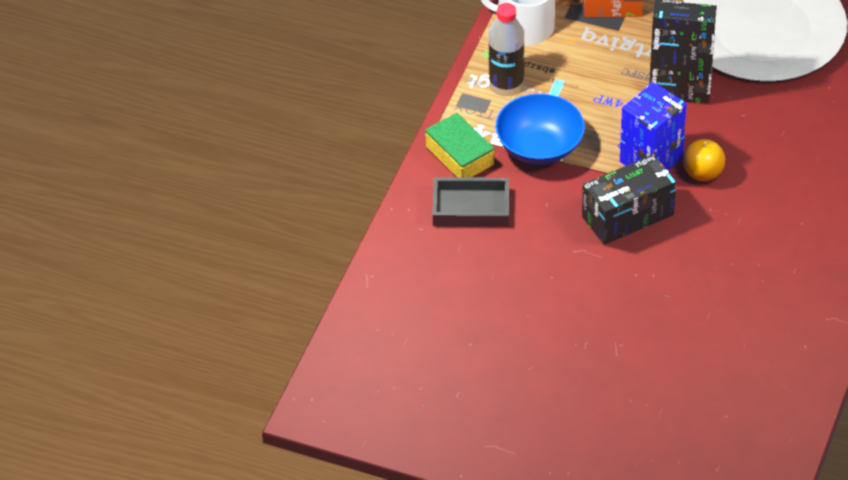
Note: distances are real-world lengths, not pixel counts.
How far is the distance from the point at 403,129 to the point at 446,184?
1395 mm

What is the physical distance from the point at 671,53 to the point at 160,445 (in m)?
1.360

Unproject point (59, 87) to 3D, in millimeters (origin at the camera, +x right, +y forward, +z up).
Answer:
(-727, 5971, 304)

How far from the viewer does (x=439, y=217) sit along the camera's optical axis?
4442 millimetres

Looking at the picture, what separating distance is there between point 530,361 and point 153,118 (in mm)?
1814

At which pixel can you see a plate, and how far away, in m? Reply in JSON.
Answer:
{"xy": [775, 36], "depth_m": 4.694}

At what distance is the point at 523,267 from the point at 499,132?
0.242m

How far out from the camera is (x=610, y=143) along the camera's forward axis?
4.556 meters

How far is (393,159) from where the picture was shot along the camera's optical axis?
582.5 cm

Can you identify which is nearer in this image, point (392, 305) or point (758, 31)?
point (392, 305)

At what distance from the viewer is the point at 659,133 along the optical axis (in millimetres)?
4426

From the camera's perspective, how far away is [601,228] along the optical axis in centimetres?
440.6

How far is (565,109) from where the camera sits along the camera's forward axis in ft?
14.953

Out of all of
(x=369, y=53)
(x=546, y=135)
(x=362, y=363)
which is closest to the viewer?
(x=362, y=363)

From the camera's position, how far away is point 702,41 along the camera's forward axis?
4.508 meters

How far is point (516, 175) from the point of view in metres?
4.520

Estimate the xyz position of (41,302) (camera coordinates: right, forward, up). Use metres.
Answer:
(-0.716, 5.603, -0.117)

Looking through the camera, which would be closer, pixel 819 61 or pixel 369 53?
pixel 819 61
